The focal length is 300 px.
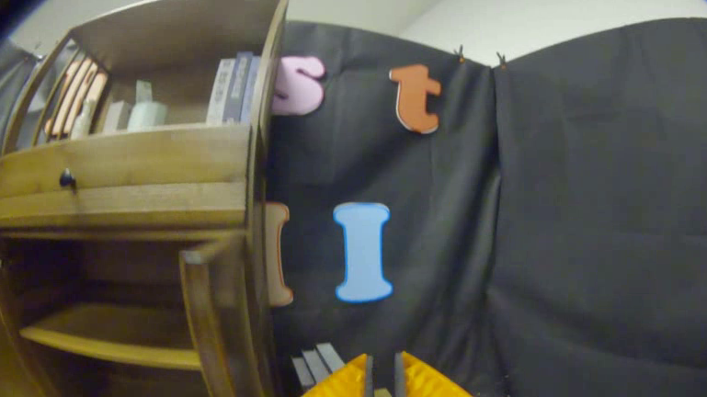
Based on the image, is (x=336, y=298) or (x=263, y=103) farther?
(x=336, y=298)

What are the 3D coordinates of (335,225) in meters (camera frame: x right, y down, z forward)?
(-0.047, 0.077, 0.741)

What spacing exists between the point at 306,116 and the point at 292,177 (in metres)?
0.204

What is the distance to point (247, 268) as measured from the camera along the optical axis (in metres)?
0.343

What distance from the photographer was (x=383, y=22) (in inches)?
91.28

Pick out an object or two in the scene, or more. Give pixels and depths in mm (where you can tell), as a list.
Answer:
- shoe cabinet [128, 201]: 279 mm
- drawer [120, 164]
- bare shelf [110, 335]

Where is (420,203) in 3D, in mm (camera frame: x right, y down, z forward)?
(192, 14, 826)

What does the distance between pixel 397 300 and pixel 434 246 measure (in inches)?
7.79

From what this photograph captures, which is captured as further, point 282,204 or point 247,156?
point 282,204

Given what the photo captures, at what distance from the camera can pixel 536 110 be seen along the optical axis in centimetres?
76.3

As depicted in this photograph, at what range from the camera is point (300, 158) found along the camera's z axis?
747 millimetres

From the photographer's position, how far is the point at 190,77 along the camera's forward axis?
2.076ft

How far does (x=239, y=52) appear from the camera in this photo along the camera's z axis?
0.576 metres

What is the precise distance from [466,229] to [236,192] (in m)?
0.690

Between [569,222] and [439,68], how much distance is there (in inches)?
29.81

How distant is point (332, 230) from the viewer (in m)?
0.736

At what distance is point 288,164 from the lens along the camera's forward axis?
2.405ft

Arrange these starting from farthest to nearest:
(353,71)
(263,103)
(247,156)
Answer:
(353,71), (263,103), (247,156)
